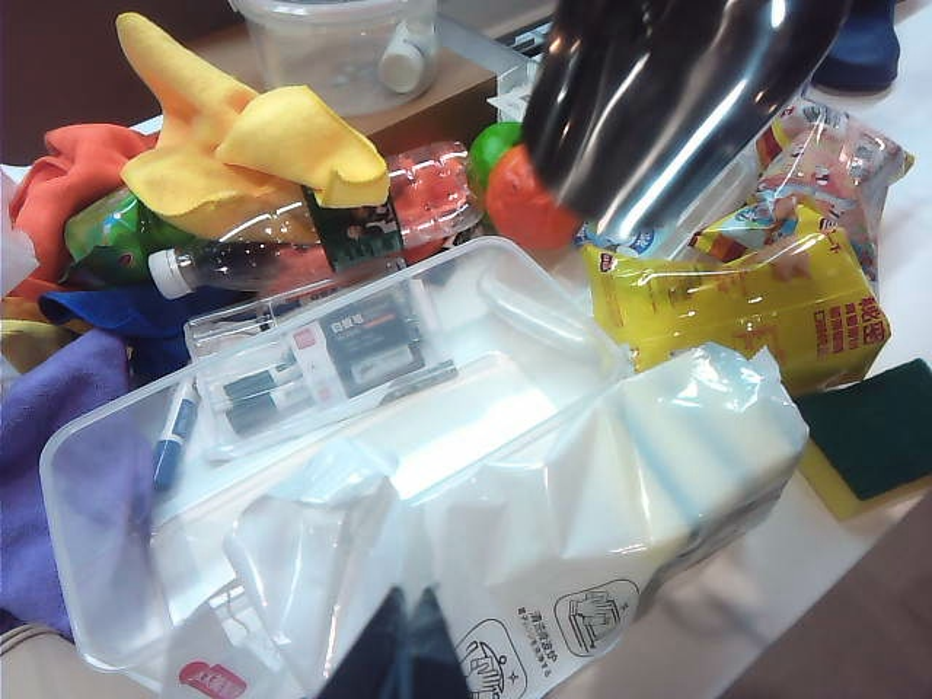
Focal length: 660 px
Input: Please find the distance between the crumpled plastic bag at pixel x=584, y=510 and the gripper's fingertips. Answer in m. Leave out the unit.
Output: 0.201
